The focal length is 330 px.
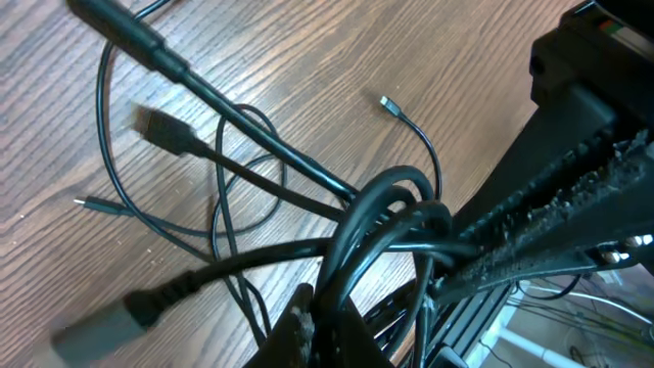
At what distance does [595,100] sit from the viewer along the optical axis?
3.93 inches

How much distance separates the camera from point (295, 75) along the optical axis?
1.025ft

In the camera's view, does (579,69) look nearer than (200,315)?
Yes

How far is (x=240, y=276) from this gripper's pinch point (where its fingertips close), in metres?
0.227

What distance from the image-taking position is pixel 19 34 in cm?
23.4

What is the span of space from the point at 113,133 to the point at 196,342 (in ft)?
0.623

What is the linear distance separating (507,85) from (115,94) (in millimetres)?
427

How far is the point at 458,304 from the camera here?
0.381 meters

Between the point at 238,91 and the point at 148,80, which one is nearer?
the point at 148,80

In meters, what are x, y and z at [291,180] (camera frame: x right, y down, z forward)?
(-0.035, -0.004, 0.316)

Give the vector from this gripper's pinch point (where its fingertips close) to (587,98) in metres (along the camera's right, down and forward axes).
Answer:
(0.080, -0.060, 0.006)

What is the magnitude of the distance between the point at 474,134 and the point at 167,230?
1.146 ft

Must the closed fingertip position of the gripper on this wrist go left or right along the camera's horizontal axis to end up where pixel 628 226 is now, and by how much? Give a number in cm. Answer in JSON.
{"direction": "right", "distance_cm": 8.3}

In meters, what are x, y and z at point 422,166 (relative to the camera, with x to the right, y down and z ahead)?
(0.106, -0.021, 0.373)

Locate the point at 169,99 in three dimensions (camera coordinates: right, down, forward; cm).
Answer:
(-13.1, -7.0, 27.3)

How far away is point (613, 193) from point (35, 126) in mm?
331

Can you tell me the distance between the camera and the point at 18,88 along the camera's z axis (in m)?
0.235

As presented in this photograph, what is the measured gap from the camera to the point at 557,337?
1.731 metres

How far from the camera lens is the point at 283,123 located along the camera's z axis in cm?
31.0

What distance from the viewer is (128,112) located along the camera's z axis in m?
0.262

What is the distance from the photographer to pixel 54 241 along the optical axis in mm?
247

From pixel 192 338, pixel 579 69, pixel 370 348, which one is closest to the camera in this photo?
pixel 370 348

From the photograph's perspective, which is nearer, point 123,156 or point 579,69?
point 579,69

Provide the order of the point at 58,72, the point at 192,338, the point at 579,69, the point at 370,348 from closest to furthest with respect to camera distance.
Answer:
the point at 370,348
the point at 579,69
the point at 58,72
the point at 192,338

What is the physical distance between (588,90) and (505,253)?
57 mm

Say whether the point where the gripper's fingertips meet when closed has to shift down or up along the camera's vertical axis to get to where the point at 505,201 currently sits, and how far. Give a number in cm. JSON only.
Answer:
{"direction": "up", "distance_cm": 2.8}

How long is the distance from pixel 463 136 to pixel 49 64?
397 millimetres
